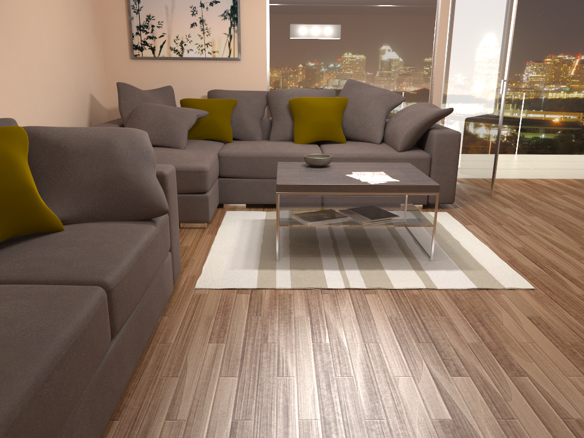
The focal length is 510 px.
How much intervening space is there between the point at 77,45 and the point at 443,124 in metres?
4.16

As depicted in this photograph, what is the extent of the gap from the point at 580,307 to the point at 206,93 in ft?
14.9

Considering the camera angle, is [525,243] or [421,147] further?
[421,147]

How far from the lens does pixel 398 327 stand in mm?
2671

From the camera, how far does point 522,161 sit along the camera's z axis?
7.60 meters

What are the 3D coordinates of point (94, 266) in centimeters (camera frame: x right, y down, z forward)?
(-78, 19, 199)

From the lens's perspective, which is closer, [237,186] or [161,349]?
[161,349]

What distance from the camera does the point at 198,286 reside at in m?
3.13

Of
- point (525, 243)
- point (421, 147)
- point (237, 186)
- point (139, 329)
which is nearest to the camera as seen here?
point (139, 329)

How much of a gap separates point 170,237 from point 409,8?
435 centimetres

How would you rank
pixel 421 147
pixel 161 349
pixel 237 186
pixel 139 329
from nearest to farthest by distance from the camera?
pixel 139 329 < pixel 161 349 < pixel 237 186 < pixel 421 147

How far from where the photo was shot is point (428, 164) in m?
4.80

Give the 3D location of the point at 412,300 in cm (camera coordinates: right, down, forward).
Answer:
(71, 48, 299)

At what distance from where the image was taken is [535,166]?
283 inches

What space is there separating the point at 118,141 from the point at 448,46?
14.8ft

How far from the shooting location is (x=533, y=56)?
926 cm

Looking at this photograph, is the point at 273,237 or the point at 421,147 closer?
the point at 273,237

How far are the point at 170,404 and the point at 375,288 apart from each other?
1517 millimetres

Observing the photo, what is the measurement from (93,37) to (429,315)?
4.75 metres

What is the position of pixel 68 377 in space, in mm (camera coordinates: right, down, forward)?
(-654, 462, 1477)

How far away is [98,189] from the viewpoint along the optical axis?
250cm

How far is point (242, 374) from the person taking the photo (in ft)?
7.38

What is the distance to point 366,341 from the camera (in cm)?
253
